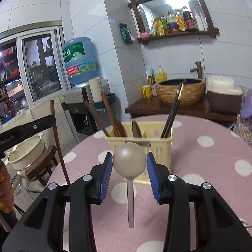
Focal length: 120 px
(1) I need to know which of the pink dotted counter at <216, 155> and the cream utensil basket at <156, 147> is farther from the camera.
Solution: the pink dotted counter
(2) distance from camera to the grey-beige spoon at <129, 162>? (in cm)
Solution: 11.8 cm
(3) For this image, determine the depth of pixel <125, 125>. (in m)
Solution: 0.309 m
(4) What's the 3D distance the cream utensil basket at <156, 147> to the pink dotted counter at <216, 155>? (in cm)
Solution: 25.9 cm
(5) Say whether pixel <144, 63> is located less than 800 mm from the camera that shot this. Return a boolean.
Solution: false
